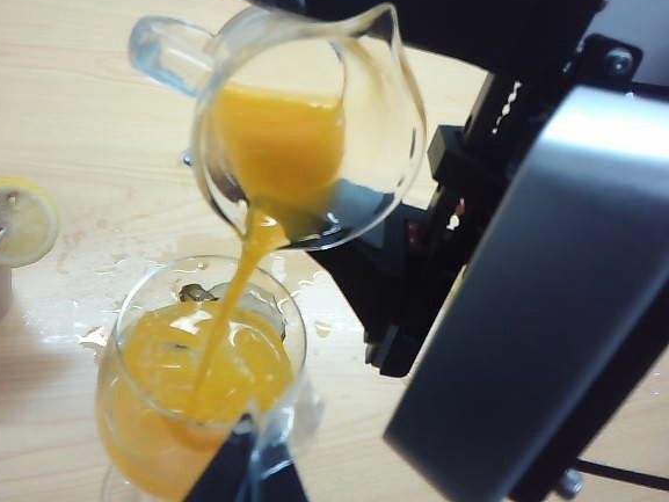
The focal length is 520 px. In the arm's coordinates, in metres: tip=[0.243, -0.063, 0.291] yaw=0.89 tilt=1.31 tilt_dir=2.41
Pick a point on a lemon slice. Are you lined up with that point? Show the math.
Lemon slice: pixel (26, 225)
Where the gripper would land if lowered straight down: below the picture
Error right in the picture ≈ -0.126 m
Error up in the picture ≈ 0.176 m
Picture right, in the arm's axes = (cos(yaw), sin(yaw)) = (cos(0.89), sin(0.89)) = (0.629, 0.777)
Picture up, in the arm's axes = (-sin(yaw), cos(yaw)) = (-0.777, 0.629)
Move = error right × picture right + error up × picture up = -0.126 × (0.629, 0.777) + 0.176 × (-0.777, 0.629) = (-0.216, 0.013) m
New position = tip + move = (0.243, -0.063) + (-0.216, 0.013) = (0.027, -0.050) m
Distance to move = √((-0.216)² + 0.013²) = 0.216 m
Lined up (within 0.02 m)? 0.216 ≥ 0.02, so no
